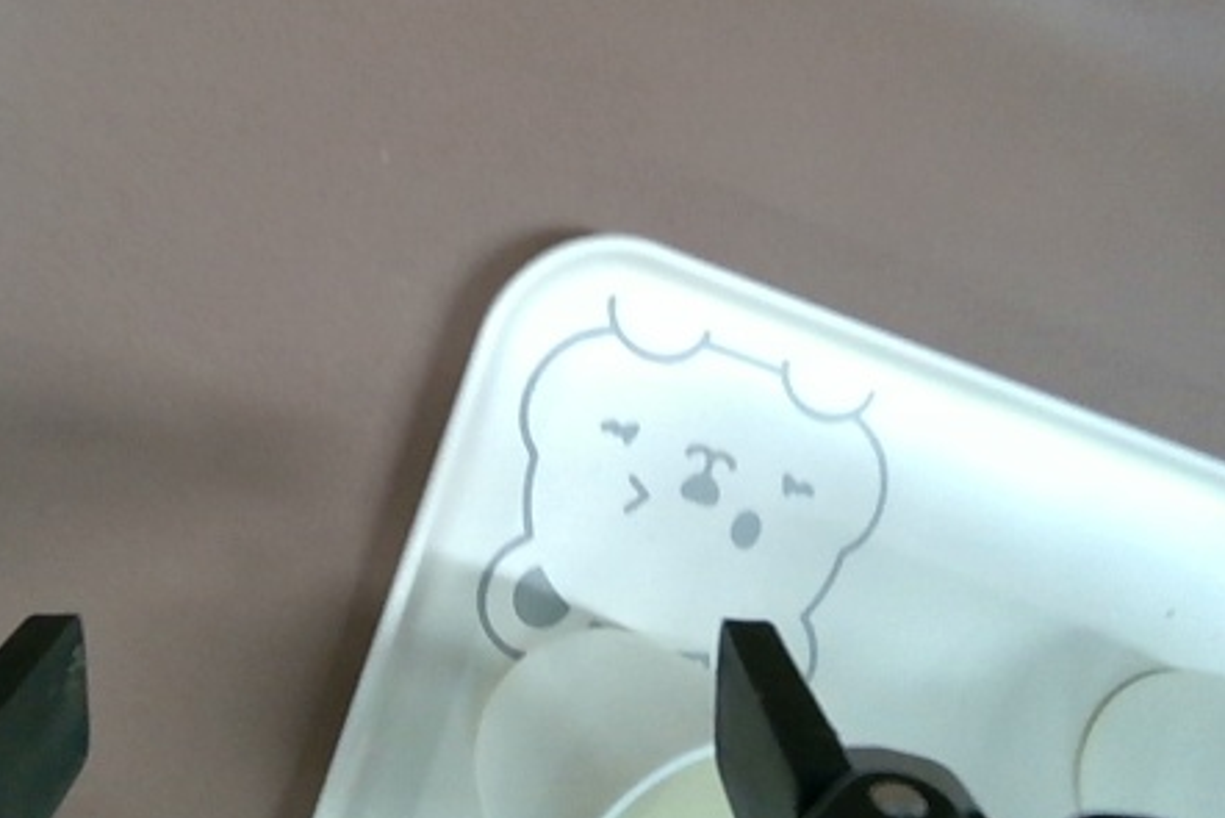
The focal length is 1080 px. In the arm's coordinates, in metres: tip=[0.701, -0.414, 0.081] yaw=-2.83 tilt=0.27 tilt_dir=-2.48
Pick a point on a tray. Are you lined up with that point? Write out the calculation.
Tray: at (439, 522)
Spot straight below the gripper: (333, 548)
Error right in the image ≈ 0.024 m
Error up in the image ≈ 0.006 m
Image right, in the arm's axes = (cos(yaw), sin(yaw)) = (cos(-2.83), sin(-2.83)) = (-0.952, -0.307)
Image up, in the arm's axes = (-sin(yaw), cos(yaw)) = (0.307, -0.952)
Move = error right × image right + error up × image up = 0.024 × (-0.952, -0.307) + 0.006 × (0.307, -0.952) = (-0.021, -0.013) m
Target = tip + move = (0.701, -0.414) + (-0.021, -0.013) = (0.680, -0.427) m
Length of the move = √((-0.021)² + (-0.013)²) = 0.025 m
Lined up (within 0.02 m)? 0.025 ≥ 0.02, so no
